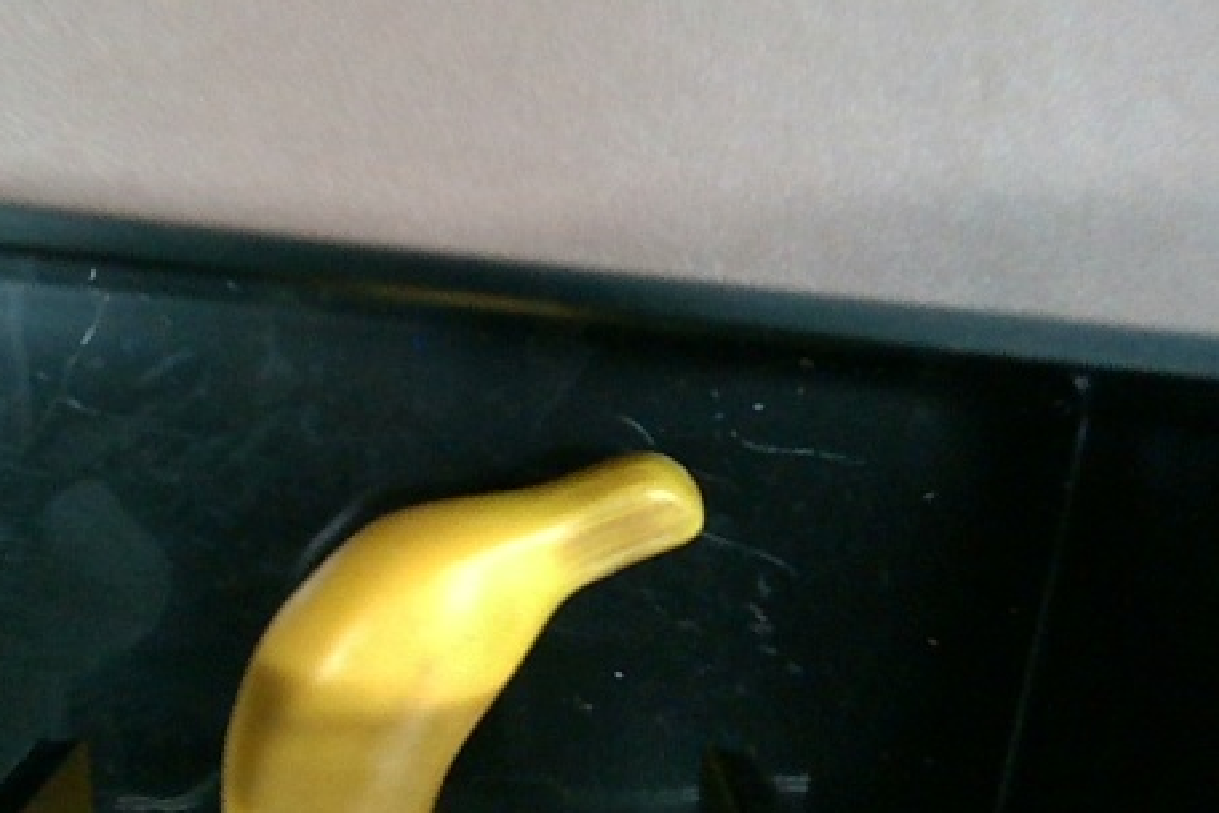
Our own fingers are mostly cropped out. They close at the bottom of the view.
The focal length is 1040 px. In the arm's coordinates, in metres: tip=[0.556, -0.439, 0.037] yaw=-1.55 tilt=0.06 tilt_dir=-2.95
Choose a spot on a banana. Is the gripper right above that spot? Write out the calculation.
Banana: at (388, 654)
Where the gripper would land: (395, 793)
Error right in the image ≈ -0.001 m
Error up in the image ≈ 0.024 m
Image right, in the arm's axes = (cos(yaw), sin(yaw)) = (cos(-1.55), sin(-1.55)) = (0.021, -1.000)
Image up, in the arm's axes = (-sin(yaw), cos(yaw)) = (1.000, 0.021)
Move = error right × image right + error up × image up = -0.001 × (0.021, -1.000) + 0.024 × (1.000, 0.021) = (0.024, 0.002) m
Target = tip + move = (0.556, -0.439) + (0.024, 0.002) = (0.580, -0.437) m
Length of the move = √(0.024² + 0.002²) = 0.024 m
Lined up (within 0.02 m)? 0.024 ≥ 0.02, so no
